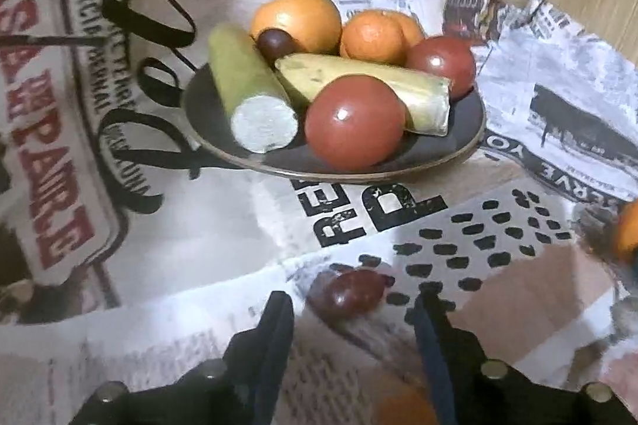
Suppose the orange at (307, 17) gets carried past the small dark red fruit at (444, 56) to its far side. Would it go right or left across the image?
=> right
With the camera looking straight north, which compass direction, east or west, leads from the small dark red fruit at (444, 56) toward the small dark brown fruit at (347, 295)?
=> west
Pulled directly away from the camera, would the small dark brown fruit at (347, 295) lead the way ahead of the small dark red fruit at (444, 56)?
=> no
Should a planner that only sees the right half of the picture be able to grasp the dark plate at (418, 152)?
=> yes
